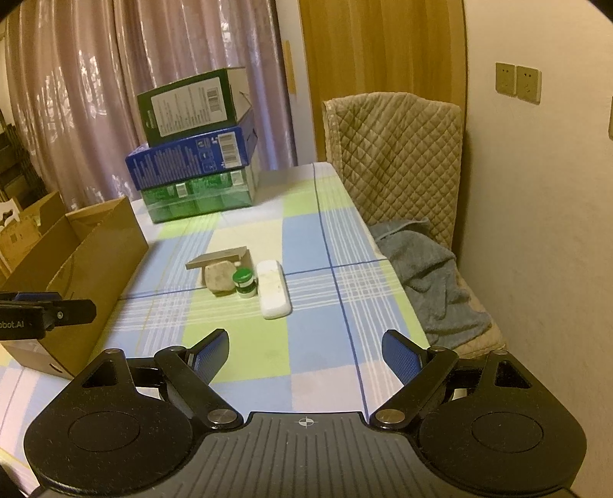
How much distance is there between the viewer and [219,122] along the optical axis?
499 mm

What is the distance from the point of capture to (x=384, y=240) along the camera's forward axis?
29.33 inches

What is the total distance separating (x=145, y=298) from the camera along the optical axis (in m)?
0.431

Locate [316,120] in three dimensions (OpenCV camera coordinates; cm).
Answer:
(2.8, -39.3, 71.1)

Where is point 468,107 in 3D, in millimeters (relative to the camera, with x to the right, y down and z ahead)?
(511, -495, 695)

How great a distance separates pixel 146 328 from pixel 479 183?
94.5 centimetres

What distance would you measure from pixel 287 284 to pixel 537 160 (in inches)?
25.93

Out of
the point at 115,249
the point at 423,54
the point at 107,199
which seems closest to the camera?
the point at 115,249

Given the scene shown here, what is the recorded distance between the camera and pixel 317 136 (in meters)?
0.744

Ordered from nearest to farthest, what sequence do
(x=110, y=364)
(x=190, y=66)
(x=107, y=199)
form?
(x=110, y=364) → (x=190, y=66) → (x=107, y=199)

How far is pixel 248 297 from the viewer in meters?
0.409

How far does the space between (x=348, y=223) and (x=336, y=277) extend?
0.146 meters

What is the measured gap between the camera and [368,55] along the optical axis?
1.972ft

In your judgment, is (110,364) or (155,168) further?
(155,168)

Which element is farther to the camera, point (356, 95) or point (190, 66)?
point (190, 66)

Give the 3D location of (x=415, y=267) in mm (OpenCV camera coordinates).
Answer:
(284, 7, 712)

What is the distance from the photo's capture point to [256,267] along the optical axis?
1.429 ft

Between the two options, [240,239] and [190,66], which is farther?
[190,66]

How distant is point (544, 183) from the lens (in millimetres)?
490

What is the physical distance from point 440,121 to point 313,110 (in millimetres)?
360

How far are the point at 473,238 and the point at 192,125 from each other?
899mm

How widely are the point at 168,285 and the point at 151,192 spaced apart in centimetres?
26.3

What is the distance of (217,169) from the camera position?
1.836 feet
